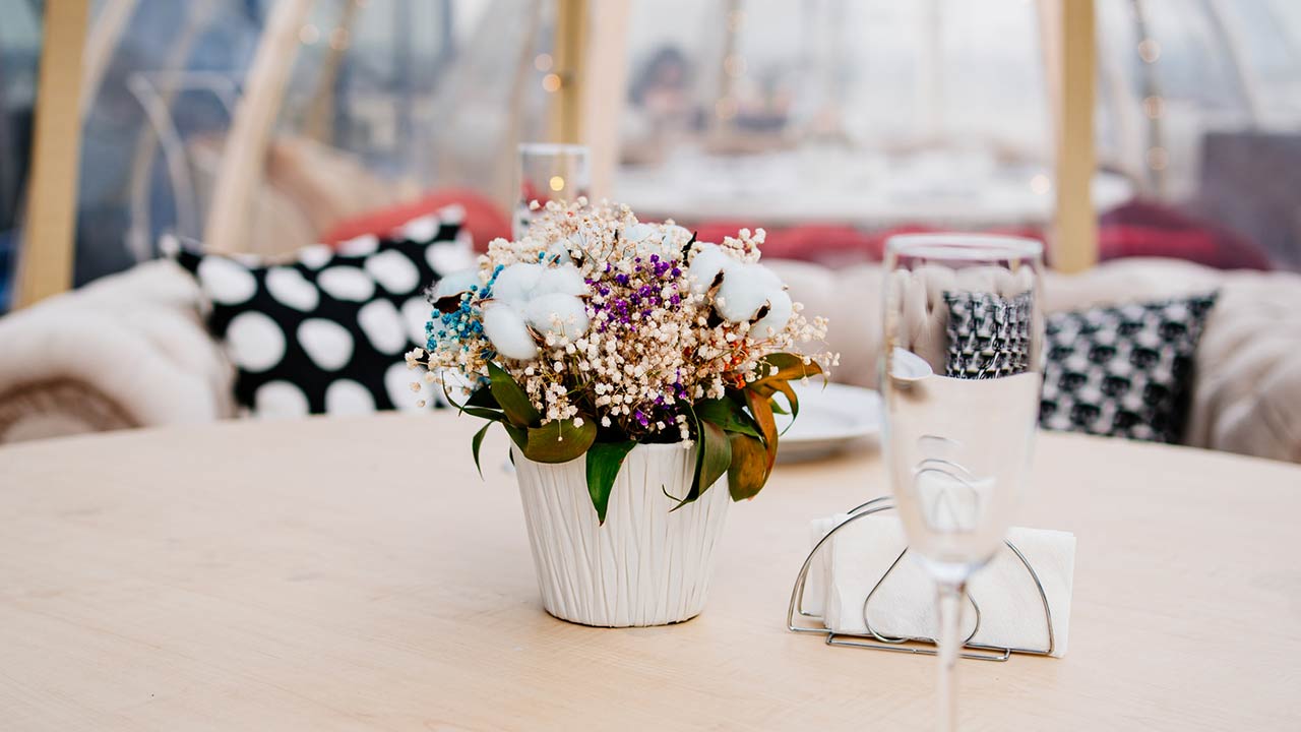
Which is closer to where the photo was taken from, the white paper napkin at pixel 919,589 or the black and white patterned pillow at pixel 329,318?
The white paper napkin is nearer.
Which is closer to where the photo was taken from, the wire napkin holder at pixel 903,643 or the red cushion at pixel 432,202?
The wire napkin holder is nearer.
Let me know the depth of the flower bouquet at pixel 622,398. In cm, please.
Approximately 99 cm.
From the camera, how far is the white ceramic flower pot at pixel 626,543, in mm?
The camera is 1042 mm from the white ceramic flower pot at pixel 626,543.
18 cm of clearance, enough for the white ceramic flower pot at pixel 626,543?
yes
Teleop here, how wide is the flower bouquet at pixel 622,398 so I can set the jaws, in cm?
roughly 23 cm
